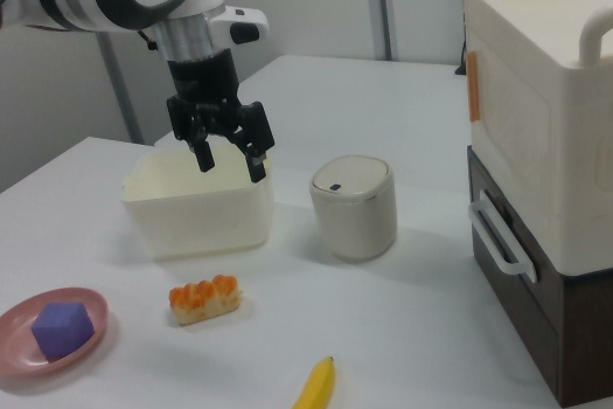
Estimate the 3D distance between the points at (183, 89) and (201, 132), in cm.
8.6
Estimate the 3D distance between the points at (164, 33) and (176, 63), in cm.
5.3
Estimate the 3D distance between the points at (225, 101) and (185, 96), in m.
0.05
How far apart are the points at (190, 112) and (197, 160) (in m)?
0.07
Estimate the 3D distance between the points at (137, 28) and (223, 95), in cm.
14.2
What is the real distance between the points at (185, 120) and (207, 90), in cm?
10.7
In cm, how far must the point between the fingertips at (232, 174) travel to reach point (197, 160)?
5.2
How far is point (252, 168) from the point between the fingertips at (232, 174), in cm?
5.4
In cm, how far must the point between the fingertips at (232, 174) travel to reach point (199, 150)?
5.5
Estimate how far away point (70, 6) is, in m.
0.71
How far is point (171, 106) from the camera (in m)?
0.91
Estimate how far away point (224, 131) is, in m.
0.87
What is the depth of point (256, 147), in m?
0.86
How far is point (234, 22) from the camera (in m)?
0.81
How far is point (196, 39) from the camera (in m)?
0.80
